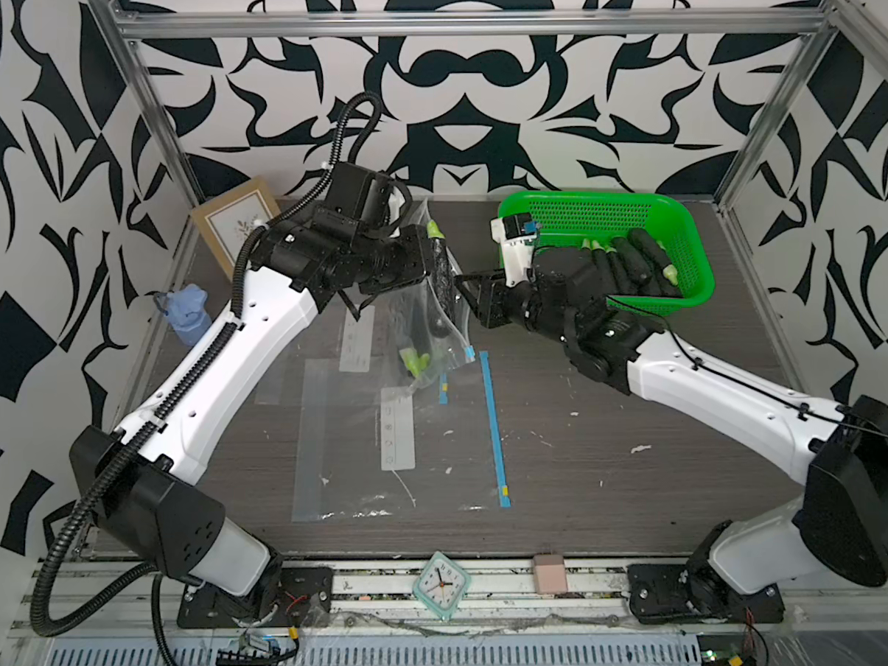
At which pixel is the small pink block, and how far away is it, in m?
(550, 576), 0.760 m
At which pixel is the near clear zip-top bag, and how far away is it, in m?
(373, 437), 0.897 m
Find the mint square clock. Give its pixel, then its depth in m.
(441, 585), 0.747 m
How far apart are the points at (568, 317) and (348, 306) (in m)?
0.242
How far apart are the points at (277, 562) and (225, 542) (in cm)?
14.7
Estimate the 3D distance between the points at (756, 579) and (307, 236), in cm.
60.1
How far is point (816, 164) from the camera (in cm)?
98.6
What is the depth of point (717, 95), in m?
1.076
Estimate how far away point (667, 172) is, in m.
1.240
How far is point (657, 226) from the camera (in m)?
1.080
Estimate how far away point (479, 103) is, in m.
1.089
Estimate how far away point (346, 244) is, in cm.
56.1
